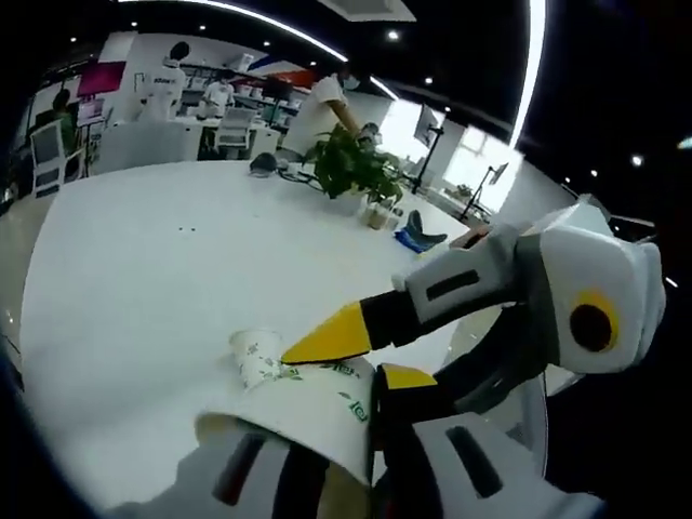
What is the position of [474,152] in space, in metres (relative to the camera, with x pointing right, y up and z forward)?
(2.884, 2.479, 4.376)

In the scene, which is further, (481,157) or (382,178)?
(481,157)

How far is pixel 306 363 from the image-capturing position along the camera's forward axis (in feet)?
0.328

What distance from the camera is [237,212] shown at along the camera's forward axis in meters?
0.590

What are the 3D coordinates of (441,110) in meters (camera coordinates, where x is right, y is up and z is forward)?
(2.231, 3.637, 4.437)

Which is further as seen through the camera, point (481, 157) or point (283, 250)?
point (481, 157)

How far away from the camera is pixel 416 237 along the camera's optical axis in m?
0.812

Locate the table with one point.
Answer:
(130, 292)

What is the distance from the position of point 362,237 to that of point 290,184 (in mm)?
436

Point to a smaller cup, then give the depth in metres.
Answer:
[255,355], 0.232 metres

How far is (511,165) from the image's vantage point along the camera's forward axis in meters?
3.962

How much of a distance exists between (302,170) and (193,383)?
116.8 cm

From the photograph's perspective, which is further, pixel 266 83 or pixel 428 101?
pixel 428 101

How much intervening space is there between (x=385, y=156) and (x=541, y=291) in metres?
0.804

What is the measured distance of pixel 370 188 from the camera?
817 mm

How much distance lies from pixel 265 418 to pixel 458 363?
0.380ft

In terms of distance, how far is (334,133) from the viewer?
0.775m

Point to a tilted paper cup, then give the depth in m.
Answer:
(308, 416), 0.065 m

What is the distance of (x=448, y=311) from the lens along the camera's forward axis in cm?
9.5

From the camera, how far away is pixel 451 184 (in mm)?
4813
